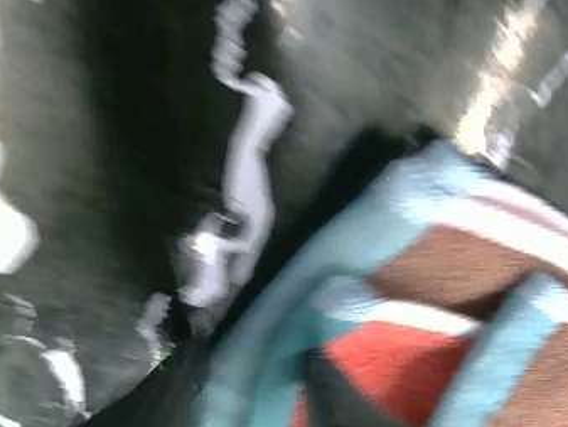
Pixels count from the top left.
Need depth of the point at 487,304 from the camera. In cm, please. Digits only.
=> 14.8
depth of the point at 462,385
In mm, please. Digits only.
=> 147
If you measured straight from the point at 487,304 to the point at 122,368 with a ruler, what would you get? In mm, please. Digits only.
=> 85
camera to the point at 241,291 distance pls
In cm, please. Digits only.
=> 14.4
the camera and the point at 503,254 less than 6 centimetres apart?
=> Nope
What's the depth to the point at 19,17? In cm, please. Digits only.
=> 10.7
